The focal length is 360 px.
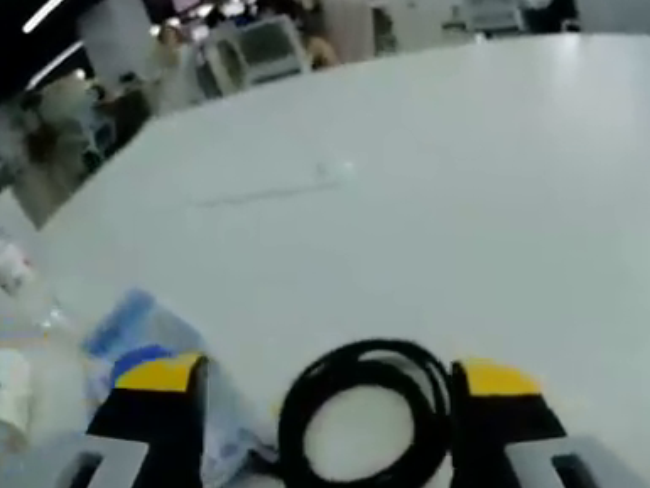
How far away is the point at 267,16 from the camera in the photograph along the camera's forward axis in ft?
6.759

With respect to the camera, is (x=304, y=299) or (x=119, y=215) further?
(x=119, y=215)

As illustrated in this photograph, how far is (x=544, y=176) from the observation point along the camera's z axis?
0.311 m

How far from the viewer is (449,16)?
95.21 inches

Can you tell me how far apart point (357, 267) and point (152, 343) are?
0.191 meters

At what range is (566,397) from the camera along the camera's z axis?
6.38 inches

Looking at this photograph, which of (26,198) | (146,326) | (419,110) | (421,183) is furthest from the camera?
(26,198)

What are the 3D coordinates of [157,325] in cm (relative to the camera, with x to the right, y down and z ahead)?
(-14.9, 7.6, 29.1)

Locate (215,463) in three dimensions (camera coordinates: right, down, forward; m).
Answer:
(-0.065, 0.136, 0.181)

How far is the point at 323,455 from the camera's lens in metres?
0.188

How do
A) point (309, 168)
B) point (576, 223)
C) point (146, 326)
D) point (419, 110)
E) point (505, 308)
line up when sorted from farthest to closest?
point (419, 110) → point (309, 168) → point (146, 326) → point (576, 223) → point (505, 308)

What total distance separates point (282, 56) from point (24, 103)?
13.957 ft

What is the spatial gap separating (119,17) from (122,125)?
2609 mm

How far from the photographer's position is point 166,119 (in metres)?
1.036

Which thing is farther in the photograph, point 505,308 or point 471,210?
point 471,210

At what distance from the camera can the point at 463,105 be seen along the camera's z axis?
48.5 centimetres

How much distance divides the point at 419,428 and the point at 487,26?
125.16 inches

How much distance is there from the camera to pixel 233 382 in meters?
0.246

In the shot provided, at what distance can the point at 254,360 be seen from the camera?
0.844 feet

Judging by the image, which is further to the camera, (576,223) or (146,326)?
(146,326)

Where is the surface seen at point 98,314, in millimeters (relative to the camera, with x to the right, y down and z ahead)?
(-260, 89, 349)

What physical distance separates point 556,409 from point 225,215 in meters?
0.398

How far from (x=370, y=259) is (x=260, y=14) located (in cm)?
242.8
